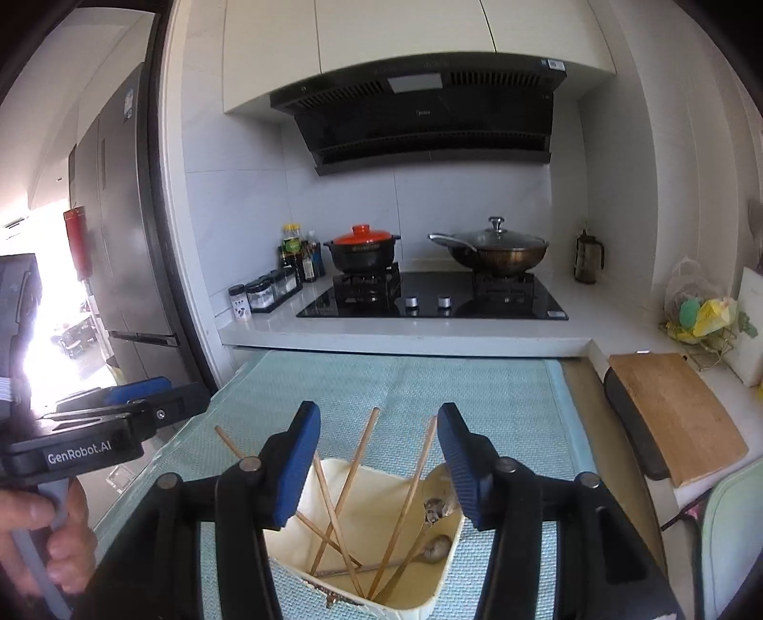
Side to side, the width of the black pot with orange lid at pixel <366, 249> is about 205 mm.
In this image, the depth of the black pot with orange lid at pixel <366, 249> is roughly 845 mm.
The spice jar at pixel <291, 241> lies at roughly 1100 mm from the camera.
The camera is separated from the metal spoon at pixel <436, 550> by 251 mm.
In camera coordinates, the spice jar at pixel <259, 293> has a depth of 877 mm.
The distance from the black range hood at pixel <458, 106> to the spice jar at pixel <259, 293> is 886 mm.
